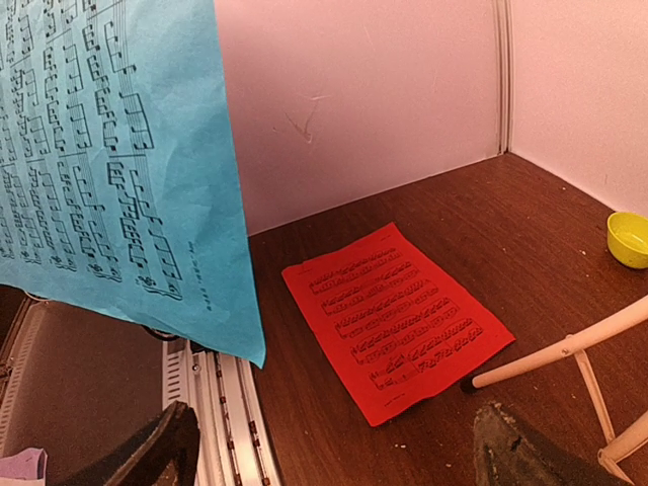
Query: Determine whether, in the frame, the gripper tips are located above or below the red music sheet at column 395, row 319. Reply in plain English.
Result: In the frame, the gripper tips are below the red music sheet at column 395, row 319.
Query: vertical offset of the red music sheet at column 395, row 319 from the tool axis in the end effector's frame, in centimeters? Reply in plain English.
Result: The TCP, moving up or down in gripper coordinates to center on the red music sheet at column 395, row 319, needs to go 18.1cm down.
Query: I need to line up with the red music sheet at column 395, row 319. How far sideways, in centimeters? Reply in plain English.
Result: The TCP must translate sideways to align with the red music sheet at column 395, row 319, by 8.3cm right.
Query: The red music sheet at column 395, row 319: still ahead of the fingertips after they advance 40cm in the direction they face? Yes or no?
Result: No.
